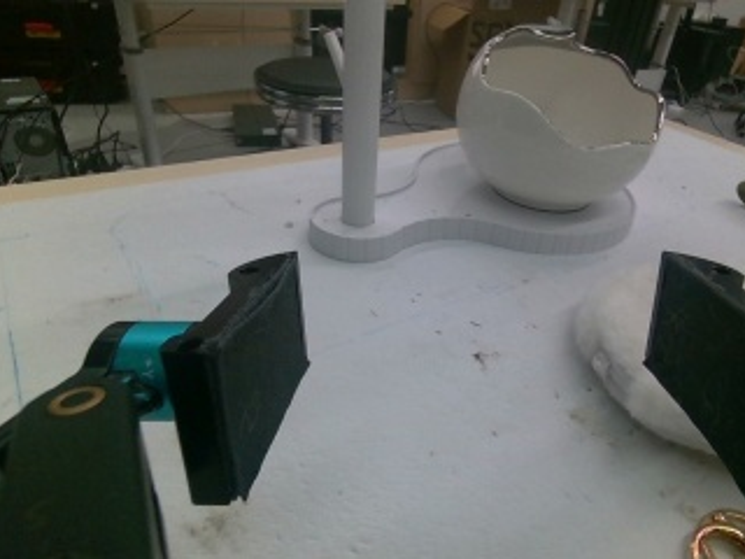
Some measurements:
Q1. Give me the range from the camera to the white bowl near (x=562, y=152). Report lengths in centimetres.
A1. 29.7 centimetres.

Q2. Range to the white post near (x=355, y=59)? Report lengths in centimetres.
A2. 25.7 centimetres.

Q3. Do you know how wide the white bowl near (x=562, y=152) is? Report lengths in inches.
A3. 4.9 inches.

